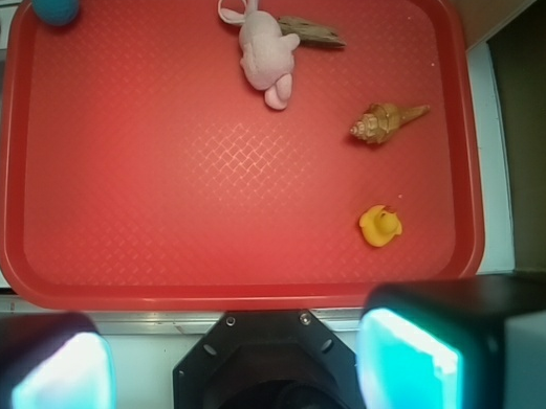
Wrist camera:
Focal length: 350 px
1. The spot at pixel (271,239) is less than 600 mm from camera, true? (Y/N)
Y
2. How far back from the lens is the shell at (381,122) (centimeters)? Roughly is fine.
approx. 31 cm
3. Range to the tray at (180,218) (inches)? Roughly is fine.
approx. 11 in
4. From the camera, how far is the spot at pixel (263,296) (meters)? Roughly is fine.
approx. 0.28 m
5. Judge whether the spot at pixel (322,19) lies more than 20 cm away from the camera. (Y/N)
Y
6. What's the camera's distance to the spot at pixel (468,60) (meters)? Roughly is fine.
approx. 0.33 m
